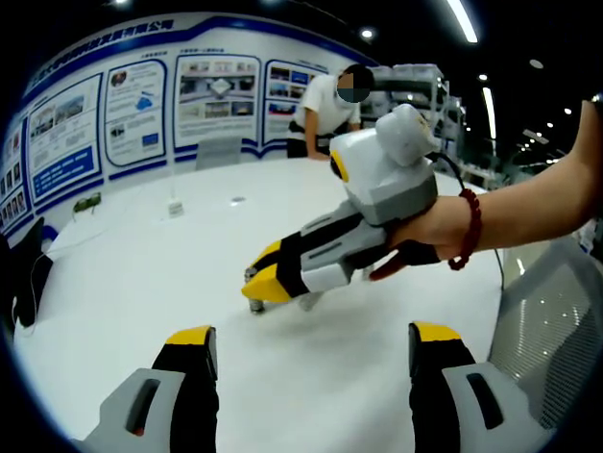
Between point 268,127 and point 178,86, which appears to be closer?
point 178,86

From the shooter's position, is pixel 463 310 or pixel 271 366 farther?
pixel 463 310

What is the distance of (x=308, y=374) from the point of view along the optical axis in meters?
0.144

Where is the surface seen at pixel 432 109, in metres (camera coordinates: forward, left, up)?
(1.566, -1.375, 1.264)

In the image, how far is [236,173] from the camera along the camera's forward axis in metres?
0.847

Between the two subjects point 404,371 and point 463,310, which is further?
point 463,310

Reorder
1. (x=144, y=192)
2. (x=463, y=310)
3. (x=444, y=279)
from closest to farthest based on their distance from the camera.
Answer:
(x=463, y=310) < (x=444, y=279) < (x=144, y=192)

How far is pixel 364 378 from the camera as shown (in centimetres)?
13.7

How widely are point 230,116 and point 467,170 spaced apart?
5373 mm

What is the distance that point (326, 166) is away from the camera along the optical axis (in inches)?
40.51

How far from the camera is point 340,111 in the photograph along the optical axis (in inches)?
49.85

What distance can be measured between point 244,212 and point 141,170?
1.917 meters

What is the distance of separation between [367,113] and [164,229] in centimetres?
285.2

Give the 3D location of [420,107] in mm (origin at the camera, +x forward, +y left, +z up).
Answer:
(2809, -2153, 2220)

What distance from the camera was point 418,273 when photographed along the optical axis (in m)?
0.270

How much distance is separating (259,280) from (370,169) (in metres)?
0.117

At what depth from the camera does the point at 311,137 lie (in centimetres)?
124.4

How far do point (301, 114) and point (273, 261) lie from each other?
146.9cm

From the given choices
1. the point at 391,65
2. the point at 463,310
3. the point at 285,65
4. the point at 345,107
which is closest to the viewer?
the point at 463,310

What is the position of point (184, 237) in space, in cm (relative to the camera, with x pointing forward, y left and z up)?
(34.8, 22.6, -1.9)

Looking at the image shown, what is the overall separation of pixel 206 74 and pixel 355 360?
2393mm

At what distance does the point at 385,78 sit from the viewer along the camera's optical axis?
1930mm

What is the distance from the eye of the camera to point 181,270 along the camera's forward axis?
26.2 centimetres
